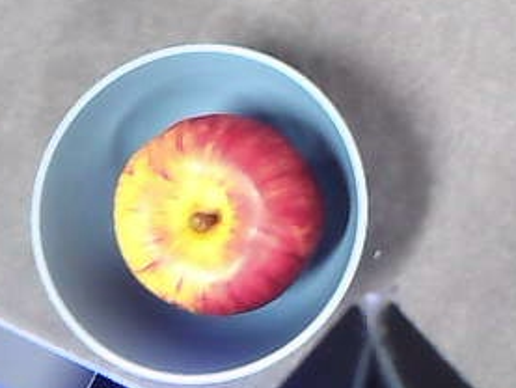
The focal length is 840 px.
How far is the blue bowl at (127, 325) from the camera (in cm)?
30.0
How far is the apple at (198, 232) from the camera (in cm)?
28.8
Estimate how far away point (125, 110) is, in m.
0.324
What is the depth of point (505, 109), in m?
0.350
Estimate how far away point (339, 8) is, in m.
0.362
